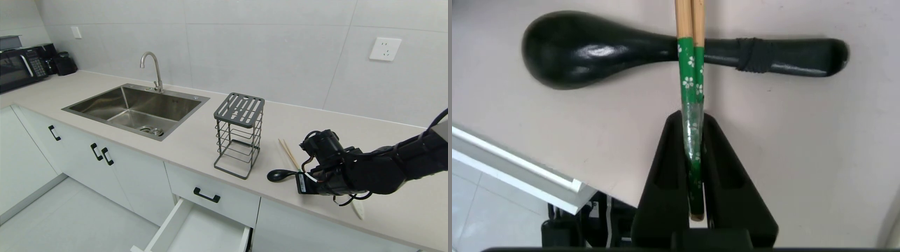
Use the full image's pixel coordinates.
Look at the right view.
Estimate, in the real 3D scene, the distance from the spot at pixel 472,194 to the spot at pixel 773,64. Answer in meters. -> I get 1.488 meters.
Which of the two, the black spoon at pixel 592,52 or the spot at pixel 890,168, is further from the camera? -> Farther: the spot at pixel 890,168
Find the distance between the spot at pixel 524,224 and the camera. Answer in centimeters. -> That's 112.9 centimeters.
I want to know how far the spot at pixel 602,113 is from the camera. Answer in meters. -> That's 0.151 meters.
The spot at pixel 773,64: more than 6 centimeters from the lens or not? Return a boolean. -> True
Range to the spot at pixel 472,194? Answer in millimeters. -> It's about 1120 millimeters away.
